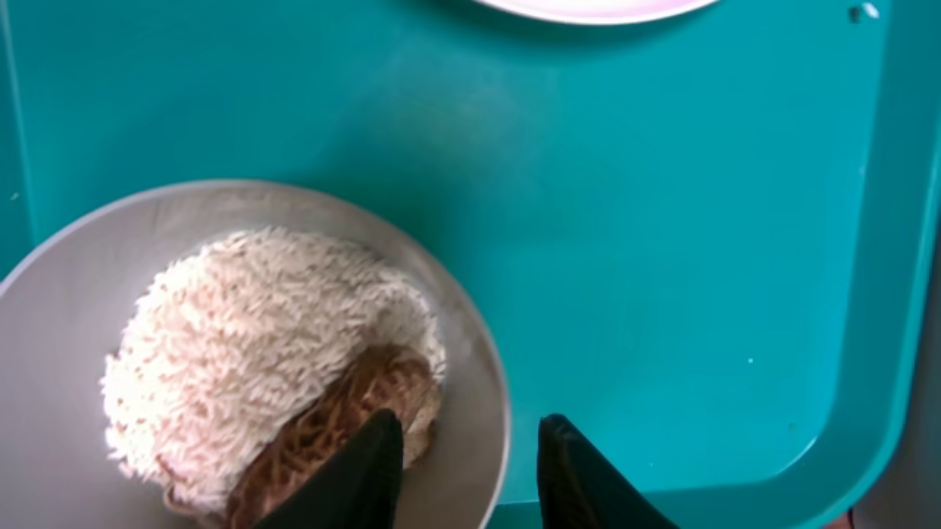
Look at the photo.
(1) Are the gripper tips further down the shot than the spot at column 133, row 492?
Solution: no
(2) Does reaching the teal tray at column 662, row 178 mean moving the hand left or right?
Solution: right
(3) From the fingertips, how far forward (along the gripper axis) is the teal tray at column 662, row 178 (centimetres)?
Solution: 8.9
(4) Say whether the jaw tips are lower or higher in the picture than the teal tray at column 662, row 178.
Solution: lower
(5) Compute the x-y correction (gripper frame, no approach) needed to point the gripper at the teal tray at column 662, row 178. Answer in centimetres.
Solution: 6.6 right, 2.7 up
